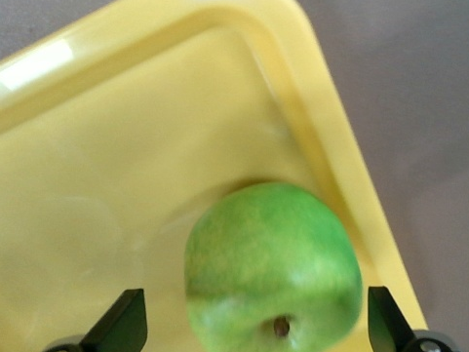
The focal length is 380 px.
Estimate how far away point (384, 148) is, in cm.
19.7
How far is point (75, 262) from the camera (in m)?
0.208
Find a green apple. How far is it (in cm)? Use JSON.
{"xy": [271, 275], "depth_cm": 14.5}
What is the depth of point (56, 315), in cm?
22.4
